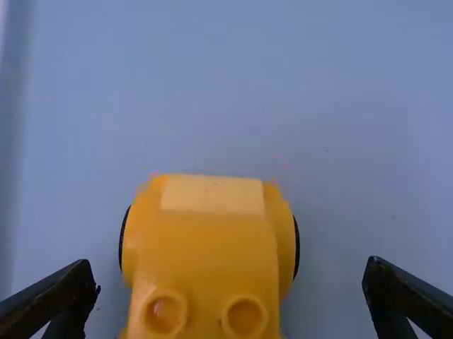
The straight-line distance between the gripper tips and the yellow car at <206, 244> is 2.7 cm.
